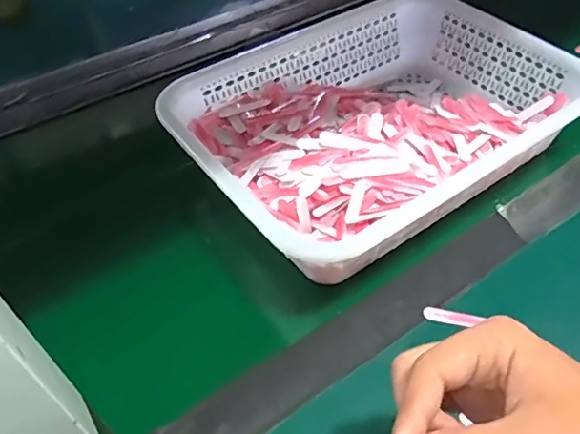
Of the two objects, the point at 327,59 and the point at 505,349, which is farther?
the point at 327,59

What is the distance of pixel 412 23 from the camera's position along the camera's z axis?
2.015ft

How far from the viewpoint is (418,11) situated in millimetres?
607

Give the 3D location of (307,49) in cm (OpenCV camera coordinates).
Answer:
(1.9, -18.0, 56.5)

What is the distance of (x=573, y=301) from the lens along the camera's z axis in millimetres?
408

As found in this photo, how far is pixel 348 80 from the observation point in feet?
1.997

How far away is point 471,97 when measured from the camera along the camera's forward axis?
0.583 metres

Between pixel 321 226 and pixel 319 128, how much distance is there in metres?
0.110

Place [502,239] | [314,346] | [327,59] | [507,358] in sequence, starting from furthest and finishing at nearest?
[327,59]
[502,239]
[314,346]
[507,358]

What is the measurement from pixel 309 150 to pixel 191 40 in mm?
351

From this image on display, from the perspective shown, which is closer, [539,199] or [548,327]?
[548,327]

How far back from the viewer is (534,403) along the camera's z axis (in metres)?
0.224

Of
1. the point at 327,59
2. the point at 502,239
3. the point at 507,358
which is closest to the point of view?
the point at 507,358

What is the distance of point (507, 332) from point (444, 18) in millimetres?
455

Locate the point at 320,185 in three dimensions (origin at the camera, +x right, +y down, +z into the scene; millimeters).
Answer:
(24, -25, 426)

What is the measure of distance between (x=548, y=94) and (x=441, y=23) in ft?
0.511

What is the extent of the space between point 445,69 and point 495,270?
0.971ft

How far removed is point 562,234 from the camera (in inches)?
17.66

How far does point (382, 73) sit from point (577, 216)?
0.281 m

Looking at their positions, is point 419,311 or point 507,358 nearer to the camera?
point 507,358

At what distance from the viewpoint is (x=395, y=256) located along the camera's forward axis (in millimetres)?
448

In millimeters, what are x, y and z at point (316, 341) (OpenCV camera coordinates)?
(20, 93, 399)

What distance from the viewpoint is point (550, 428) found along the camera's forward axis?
21.5cm
